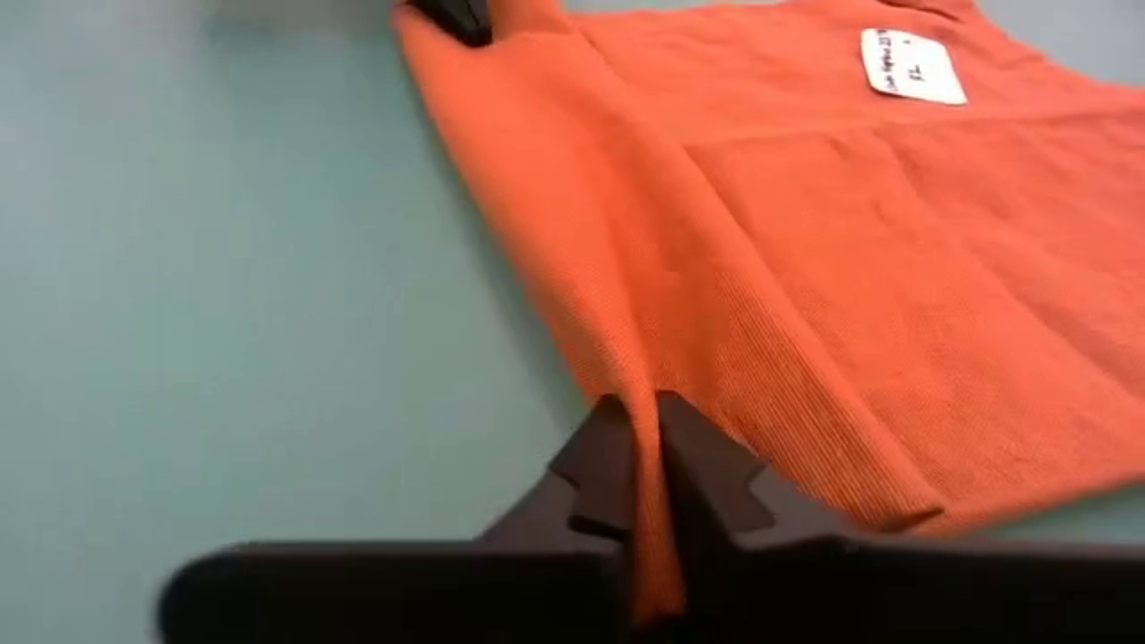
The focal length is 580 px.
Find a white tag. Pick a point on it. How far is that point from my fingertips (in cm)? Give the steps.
Where the fingertips would meet: at (633, 423), depth ≈ 10.9 cm
White tag: at (907, 63), depth ≈ 22.7 cm
Forward = object depth − fingertip depth = 22.7 − 10.9 = 11.8 cm
Right of the fingertips ≈ 12.0 cm
Down from the fingertips ≈ -12.2 cm
Straight-line distance = √(forward² + right² + down²) = √(11.8² + 12.0² + (-12.2)²) = 20.8 cm
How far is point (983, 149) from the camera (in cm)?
20.2
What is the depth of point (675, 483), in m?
0.08
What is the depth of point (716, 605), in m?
0.06
